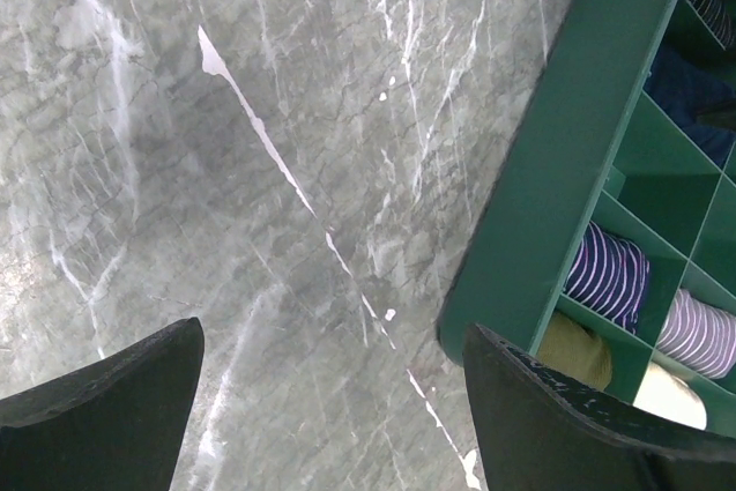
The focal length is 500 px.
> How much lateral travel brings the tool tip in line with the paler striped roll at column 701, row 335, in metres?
0.242 metres right
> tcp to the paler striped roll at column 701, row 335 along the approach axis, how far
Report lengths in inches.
4.0 inches
